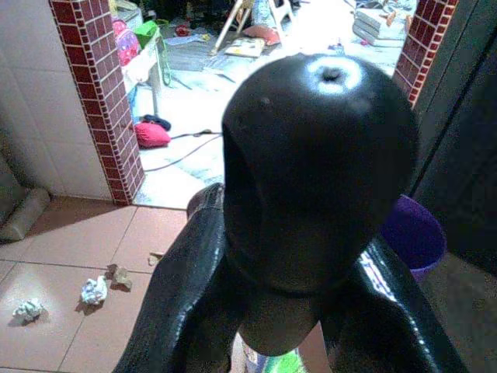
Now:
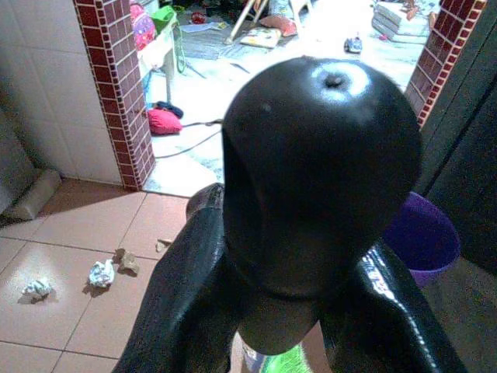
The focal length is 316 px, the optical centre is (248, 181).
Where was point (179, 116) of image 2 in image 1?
[167, 129]
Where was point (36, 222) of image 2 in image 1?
[25, 242]
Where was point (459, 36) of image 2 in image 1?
[432, 41]
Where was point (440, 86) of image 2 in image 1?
[418, 89]
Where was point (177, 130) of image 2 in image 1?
[165, 142]
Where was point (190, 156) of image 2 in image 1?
[180, 168]
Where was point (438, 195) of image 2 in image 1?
[424, 195]
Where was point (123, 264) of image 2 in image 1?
[115, 280]
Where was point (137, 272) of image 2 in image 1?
[131, 287]
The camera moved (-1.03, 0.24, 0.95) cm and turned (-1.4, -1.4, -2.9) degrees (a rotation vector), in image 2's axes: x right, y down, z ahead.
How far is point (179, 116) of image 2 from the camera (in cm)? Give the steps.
Same point in image 1: (167, 129)
Lens distortion: small
Corrected for the turn = (167, 129) rotated by (1.4, 1.4, 2.9) degrees = (178, 118)
Disparity in y = 118 - 116 = 2 px, too small to triangulate
Depth by eye ≈ 159.8 cm
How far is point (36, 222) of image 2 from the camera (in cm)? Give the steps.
Same point in image 1: (25, 242)
Lens distortion: small
Corrected for the turn = (25, 242) rotated by (1.4, 1.4, 2.9) degrees = (35, 222)
Disparity in x = 35 - 36 = -1 px, too small to triangulate
Depth by eye ≈ 106.7 cm
